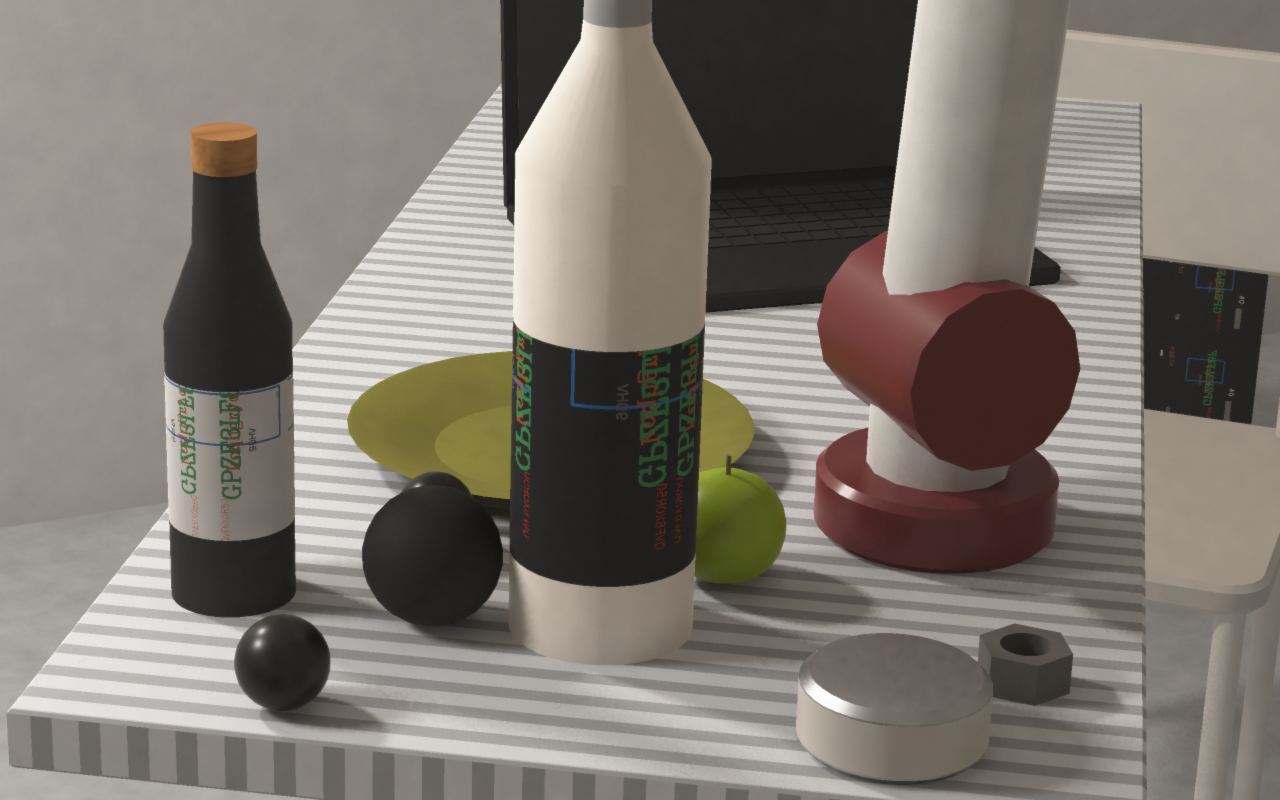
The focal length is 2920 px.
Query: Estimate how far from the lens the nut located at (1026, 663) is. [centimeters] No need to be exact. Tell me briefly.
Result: Depth: 132 centimetres.
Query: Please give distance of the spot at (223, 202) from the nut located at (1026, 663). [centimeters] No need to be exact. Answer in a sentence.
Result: I get 42 centimetres.
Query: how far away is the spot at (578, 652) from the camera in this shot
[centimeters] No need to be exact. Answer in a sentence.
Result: The camera is 135 centimetres from the spot at (578, 652).
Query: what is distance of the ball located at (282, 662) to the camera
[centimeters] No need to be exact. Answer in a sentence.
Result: It's 128 centimetres away.
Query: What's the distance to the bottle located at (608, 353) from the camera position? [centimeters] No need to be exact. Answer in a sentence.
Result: I'd say 130 centimetres.
